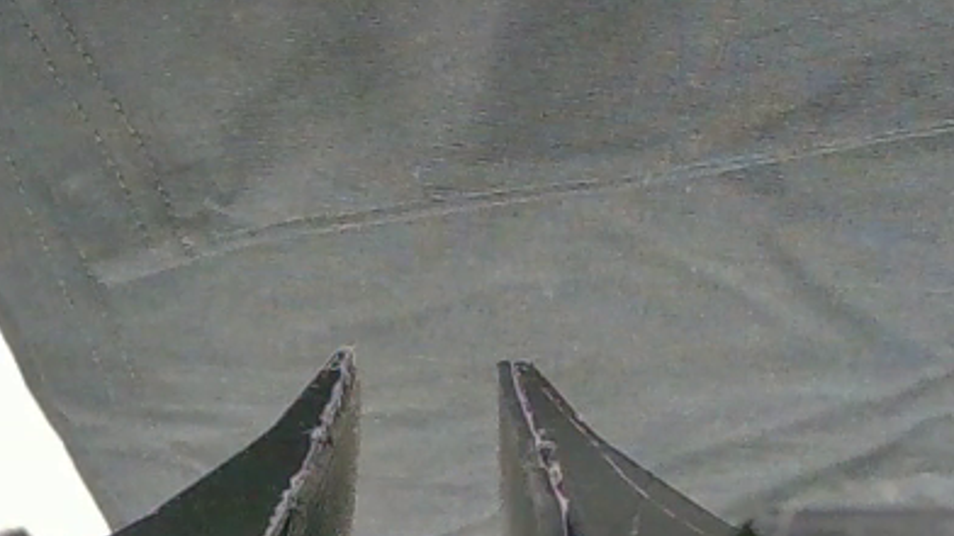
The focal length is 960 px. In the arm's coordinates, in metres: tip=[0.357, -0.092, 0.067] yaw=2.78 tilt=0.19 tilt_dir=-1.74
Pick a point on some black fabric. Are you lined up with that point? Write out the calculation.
Black fabric: pixel (612, 25)
Going straight down, the gripper lands at: (445, 180)
Gap right in the image ≈ 0.029 m
Gap up in the image ≈ 0.034 m
Image right, in the arm's axes = (cos(yaw), sin(yaw)) = (cos(2.78), sin(2.78)) = (-0.935, 0.354)
Image up, in the arm's axes = (-sin(yaw), cos(yaw)) = (-0.354, -0.935)
Move = gap right * image right + gap up * image up = 0.029 * (-0.935, 0.354) + 0.034 * (-0.354, -0.935) = (-0.039, -0.022) m
New position = tip + move = (0.357, -0.092) + (-0.039, -0.022) = (0.318, -0.114) m
Distance to move = sqrt((-0.039)^2 + (-0.022)^2) = 0.045 m
Lined up (within 0.02 m)? 0.045 >= 0.02, so no
